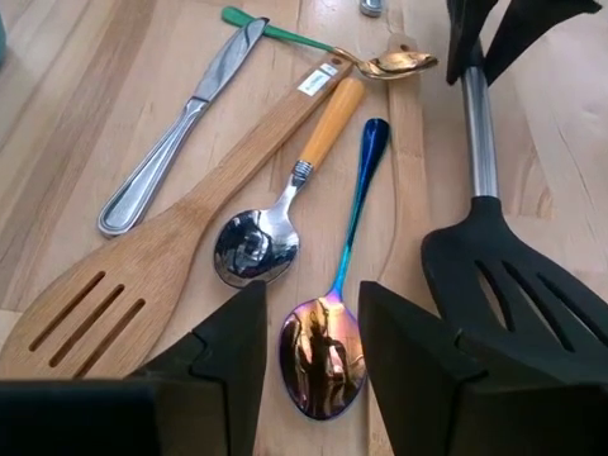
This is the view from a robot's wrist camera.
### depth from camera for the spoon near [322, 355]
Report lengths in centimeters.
18.0 cm

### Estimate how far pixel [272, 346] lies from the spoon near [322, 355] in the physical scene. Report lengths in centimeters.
2.8 cm

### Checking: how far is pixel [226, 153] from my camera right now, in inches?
9.9 in

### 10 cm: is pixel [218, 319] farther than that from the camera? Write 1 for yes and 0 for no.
0

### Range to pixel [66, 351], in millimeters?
169 mm

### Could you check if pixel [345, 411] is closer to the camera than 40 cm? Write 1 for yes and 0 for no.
1

